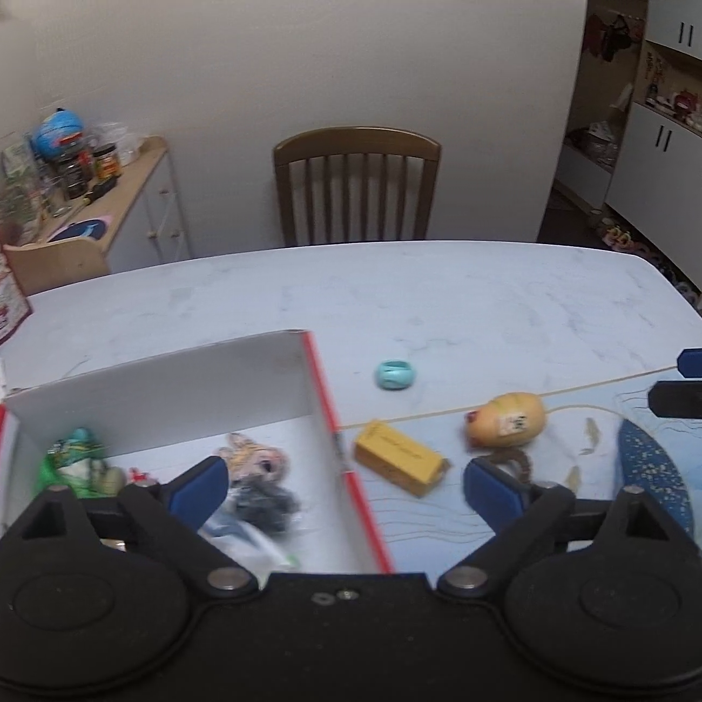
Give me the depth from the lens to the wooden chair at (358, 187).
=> approximately 42.7 in
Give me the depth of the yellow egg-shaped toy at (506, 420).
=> approximately 12.9 in
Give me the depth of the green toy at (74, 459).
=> approximately 10.8 in
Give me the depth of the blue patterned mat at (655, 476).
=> approximately 12.9 in
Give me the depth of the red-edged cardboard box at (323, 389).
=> approximately 10.5 in
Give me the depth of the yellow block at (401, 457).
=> approximately 12.5 in
